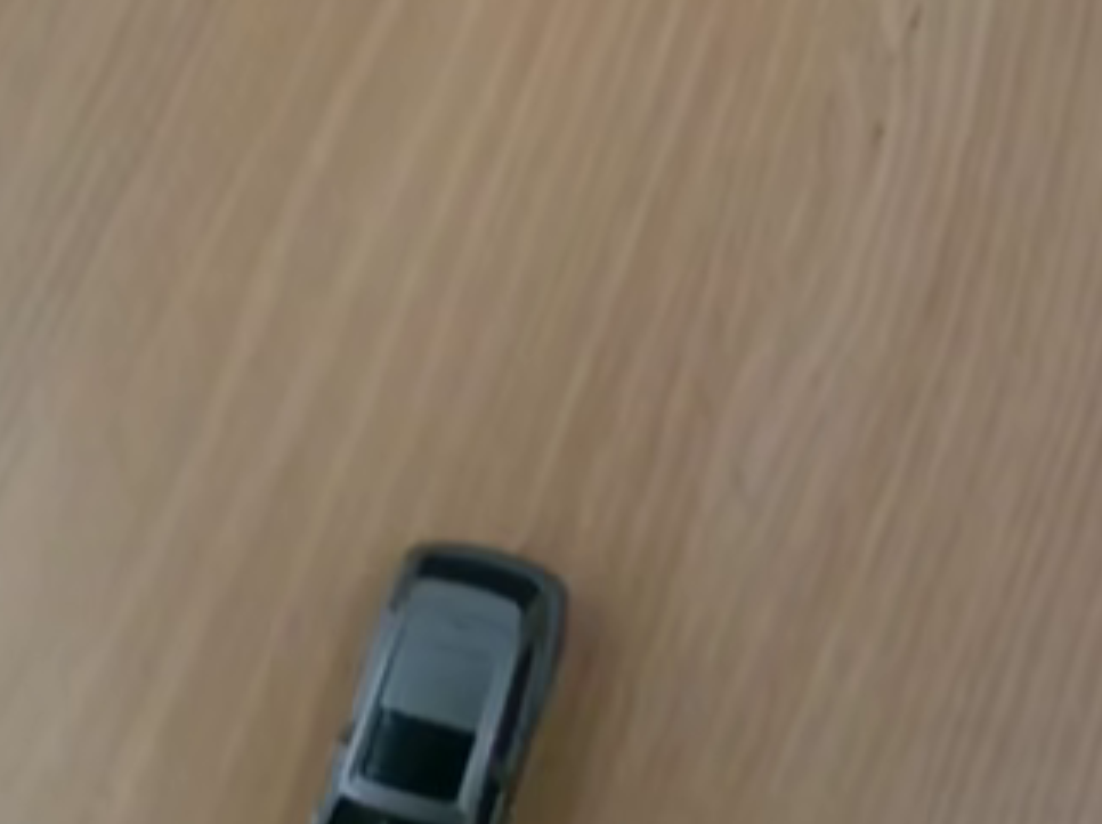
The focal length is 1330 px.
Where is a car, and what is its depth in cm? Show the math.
Position in the image: (422, 781)
Edges: (336, 758), (510, 811)
Apparent size = √((510 − 336)² + (811 − 758)²) = 182 px
True size ≈ 2.5 cm
Depth = focal length × true size / apparent size = 1330 × 2.5 / 182 = 18.3 cm
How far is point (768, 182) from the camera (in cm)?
21.9
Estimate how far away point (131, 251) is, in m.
0.218
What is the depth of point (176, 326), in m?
0.215
